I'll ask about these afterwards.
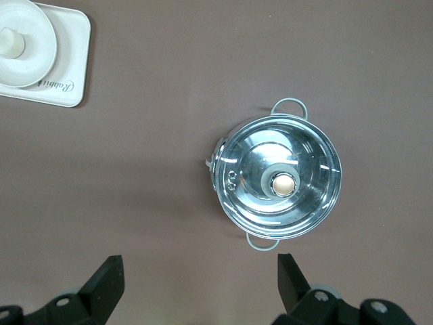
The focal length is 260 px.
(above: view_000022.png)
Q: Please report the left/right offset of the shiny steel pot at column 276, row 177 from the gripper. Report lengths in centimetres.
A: For the shiny steel pot at column 276, row 177: 11.5 centimeters right.
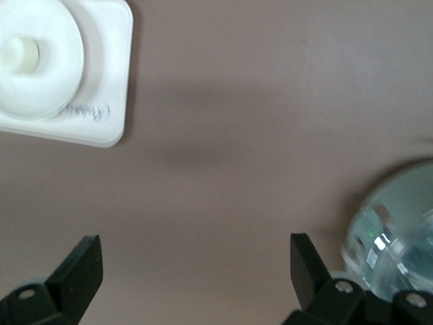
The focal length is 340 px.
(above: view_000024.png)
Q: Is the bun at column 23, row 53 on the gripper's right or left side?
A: Left, no doubt.
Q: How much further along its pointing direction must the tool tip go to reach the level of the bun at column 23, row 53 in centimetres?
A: 33.0 centimeters along the approach axis.
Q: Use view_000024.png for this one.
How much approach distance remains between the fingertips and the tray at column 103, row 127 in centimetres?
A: 34.8 centimeters from the fingertips.
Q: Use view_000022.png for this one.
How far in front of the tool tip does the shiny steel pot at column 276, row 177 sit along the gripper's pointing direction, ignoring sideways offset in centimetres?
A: 28.9 centimeters or so.
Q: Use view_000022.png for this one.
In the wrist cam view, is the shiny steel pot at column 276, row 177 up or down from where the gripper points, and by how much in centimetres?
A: Move 0.2 centimeters up.
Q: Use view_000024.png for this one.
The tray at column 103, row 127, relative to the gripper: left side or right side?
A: The tray at column 103, row 127? left.
